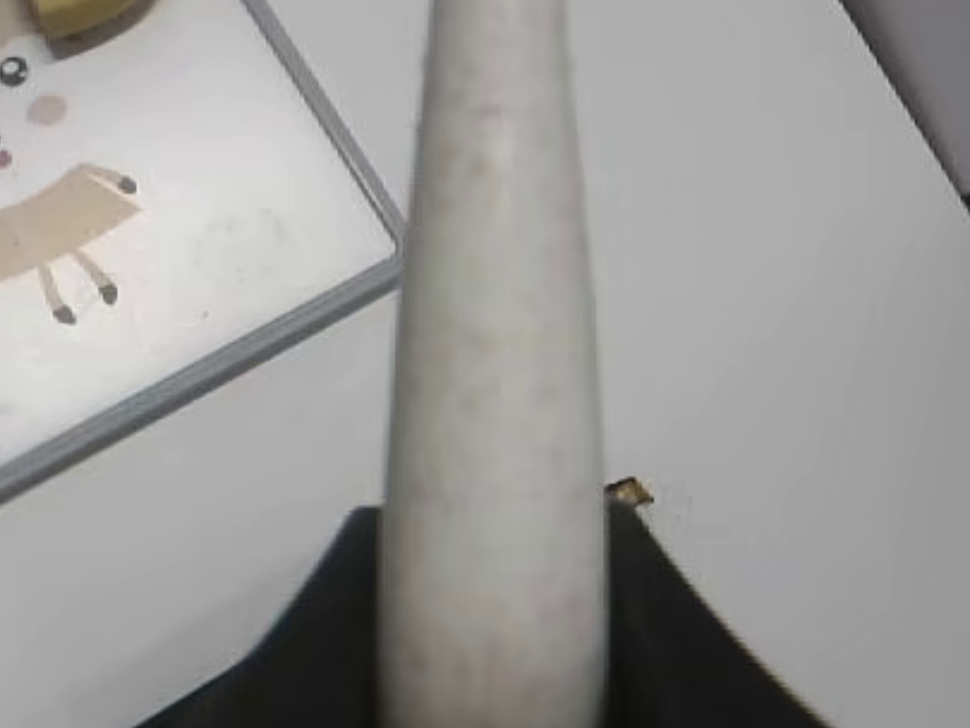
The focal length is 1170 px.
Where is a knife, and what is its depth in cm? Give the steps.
Pixel: (492, 235)
Edge pixels: (393, 407), (597, 407)
Apparent size = 597 - 393 = 204 px
Actual size ≈ 1.8 cm
Distance = focal length · actual size / apparent size = 1170 · 1.8 / 204 = 10.3 cm
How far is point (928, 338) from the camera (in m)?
0.478
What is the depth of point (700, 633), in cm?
9.1
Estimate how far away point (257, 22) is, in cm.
42.7
